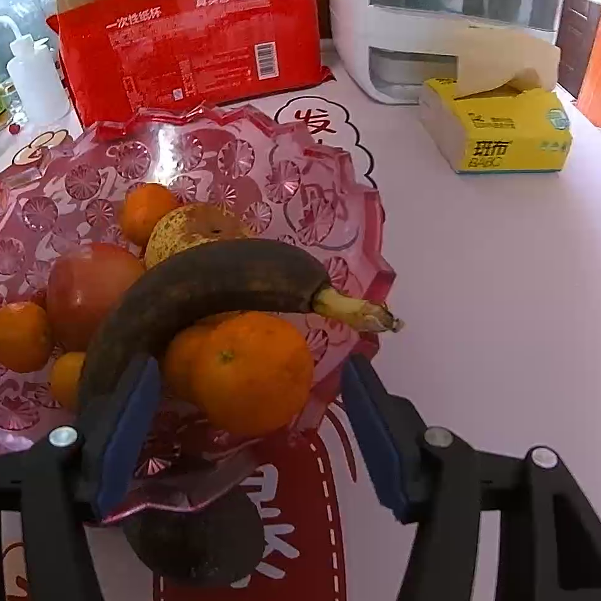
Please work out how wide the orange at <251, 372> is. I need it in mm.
41 millimeters.
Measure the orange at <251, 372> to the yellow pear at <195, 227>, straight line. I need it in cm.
10.4 centimeters.
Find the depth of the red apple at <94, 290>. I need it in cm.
18.8 centimeters.
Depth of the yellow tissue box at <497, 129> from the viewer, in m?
0.261 meters.
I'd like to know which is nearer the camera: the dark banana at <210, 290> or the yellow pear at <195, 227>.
The dark banana.
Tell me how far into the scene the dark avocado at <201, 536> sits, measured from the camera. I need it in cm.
12.1 centimeters.
